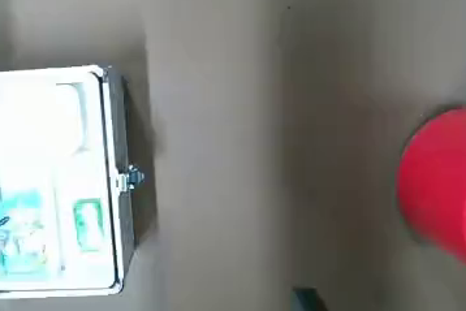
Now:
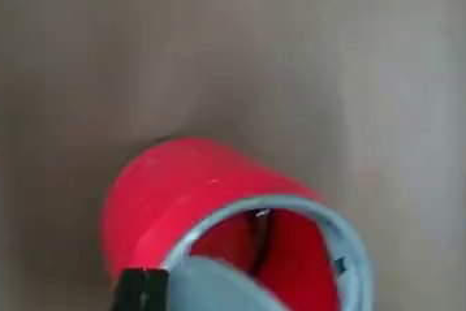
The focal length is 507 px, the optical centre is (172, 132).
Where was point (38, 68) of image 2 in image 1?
[374, 53]
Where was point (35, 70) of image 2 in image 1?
[372, 55]
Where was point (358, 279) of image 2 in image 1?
out of view
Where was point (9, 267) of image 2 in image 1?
[326, 204]
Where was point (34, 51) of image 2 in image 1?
[373, 40]
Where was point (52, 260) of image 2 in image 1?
[359, 205]
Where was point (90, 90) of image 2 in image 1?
[411, 74]
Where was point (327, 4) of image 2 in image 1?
out of view
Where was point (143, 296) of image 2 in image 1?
on the gripper
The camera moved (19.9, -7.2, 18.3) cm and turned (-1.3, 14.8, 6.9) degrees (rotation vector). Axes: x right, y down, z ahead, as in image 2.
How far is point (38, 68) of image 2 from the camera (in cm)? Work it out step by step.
In image 1: (374, 53)
Lens distortion: small
Corrected for the turn = (374, 53) rotated by (1.3, -14.8, -6.9) degrees = (224, 32)
Shift in x = 224 - 38 = 186 px
Pixels from centre = 224 - 172 = 52 px
Depth = (focal length · move right - pixels from centre · move ahead) / shift = (507 · 19.9 - 52 · 18.3) / 186 = (10089.3 - 951.6) / 186 = 9137.7 / 186 = 49.1 cm
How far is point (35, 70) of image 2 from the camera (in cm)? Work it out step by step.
In image 1: (372, 55)
Lens distortion: small
Corrected for the turn = (372, 55) rotated by (1.3, -14.8, -6.9) degrees = (222, 34)
Shift in x = 222 - 35 = 187 px
Pixels from centre = 222 - 172 = 50 px
Depth = (focal length · move right - pixels from centre · move ahead) / shift = (507 · 19.9 - 50 · 18.3) / 187 = (10089.3 - 915) / 187 = 9174.3 / 187 = 49.1 cm
